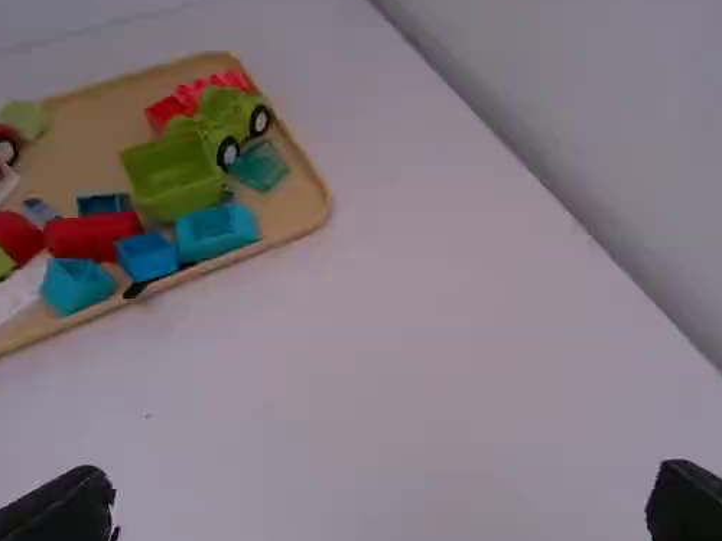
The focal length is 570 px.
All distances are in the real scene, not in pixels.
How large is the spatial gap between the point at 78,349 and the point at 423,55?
0.462 metres

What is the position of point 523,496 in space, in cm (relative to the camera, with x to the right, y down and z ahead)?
(9.4, 13.2, 32.0)

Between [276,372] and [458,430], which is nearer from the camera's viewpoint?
[458,430]

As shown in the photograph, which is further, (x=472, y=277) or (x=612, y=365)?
(x=472, y=277)

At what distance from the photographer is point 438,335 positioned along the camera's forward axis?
1.274 feet

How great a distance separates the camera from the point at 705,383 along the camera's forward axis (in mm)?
362

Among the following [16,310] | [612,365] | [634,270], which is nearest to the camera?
[612,365]

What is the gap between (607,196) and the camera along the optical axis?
44.4 centimetres

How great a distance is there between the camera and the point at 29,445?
350mm

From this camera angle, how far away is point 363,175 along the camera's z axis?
488 mm

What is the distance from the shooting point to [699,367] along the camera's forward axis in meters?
0.369

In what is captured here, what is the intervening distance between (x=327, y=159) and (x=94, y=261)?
0.673ft

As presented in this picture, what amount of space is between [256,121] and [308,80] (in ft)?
0.320

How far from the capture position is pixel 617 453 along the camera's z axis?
33.4 cm

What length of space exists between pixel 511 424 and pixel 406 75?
0.374 m

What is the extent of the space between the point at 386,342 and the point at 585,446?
5.59 inches

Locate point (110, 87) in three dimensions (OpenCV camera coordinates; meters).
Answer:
(-0.244, -0.179, 0.564)

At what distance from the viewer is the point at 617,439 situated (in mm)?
340

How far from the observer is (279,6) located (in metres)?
0.663

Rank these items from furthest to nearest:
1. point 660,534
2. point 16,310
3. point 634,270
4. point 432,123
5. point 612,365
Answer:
point 432,123 > point 634,270 > point 16,310 > point 612,365 > point 660,534

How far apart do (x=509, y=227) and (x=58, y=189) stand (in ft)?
1.228

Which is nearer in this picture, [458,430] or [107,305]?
[458,430]

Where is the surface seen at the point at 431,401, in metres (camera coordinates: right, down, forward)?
(0.045, 0.084, 0.359)
